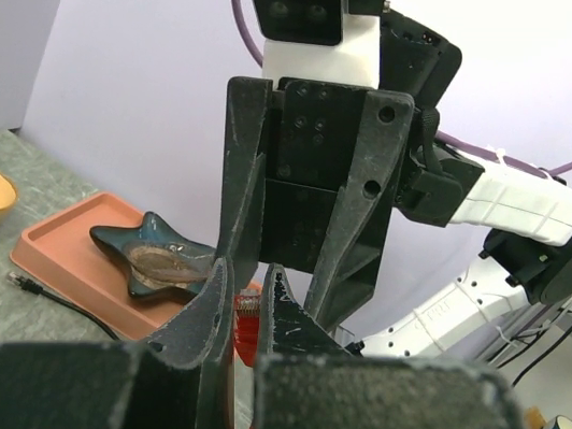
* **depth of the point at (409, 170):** 28.9 centimetres
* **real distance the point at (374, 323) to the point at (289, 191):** 68.3 centimetres
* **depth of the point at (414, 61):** 25.5 centimetres
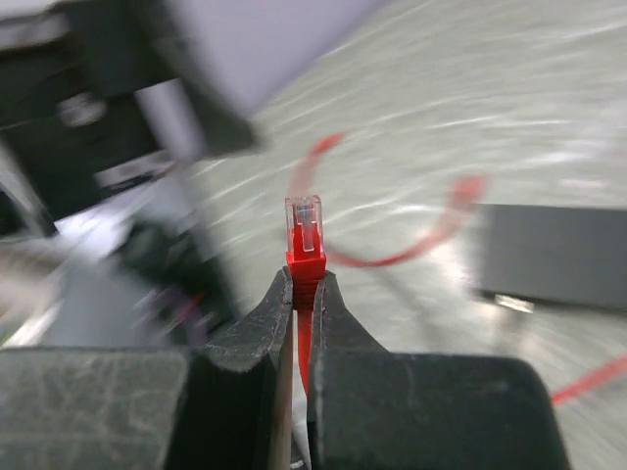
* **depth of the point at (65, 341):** 69.7 centimetres
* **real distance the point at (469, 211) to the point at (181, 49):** 36.5 centimetres
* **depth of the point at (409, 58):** 62.0 centimetres
